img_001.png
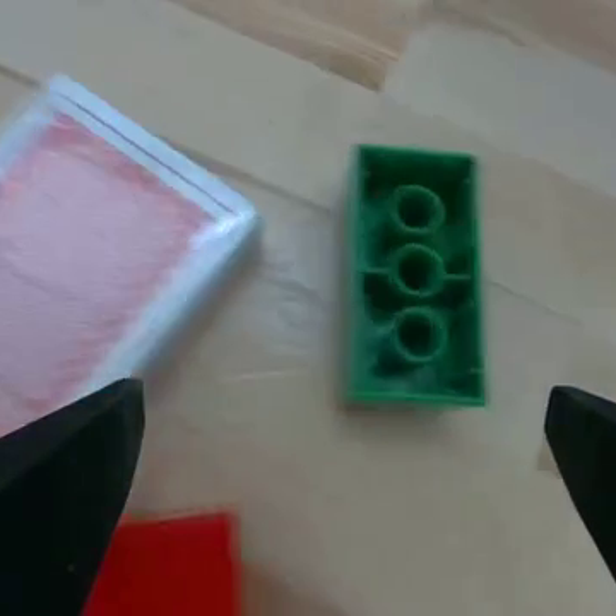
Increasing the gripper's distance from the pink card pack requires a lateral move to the right.
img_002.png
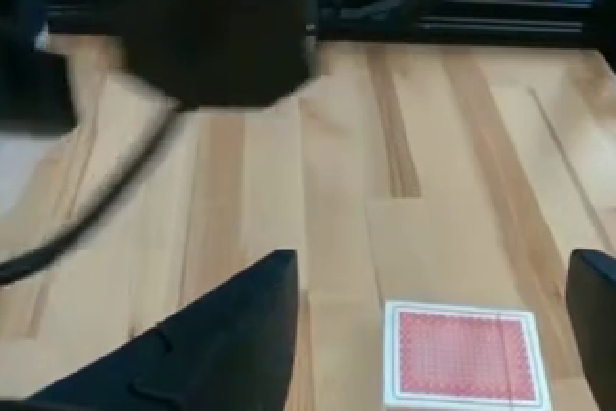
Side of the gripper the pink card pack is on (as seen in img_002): right
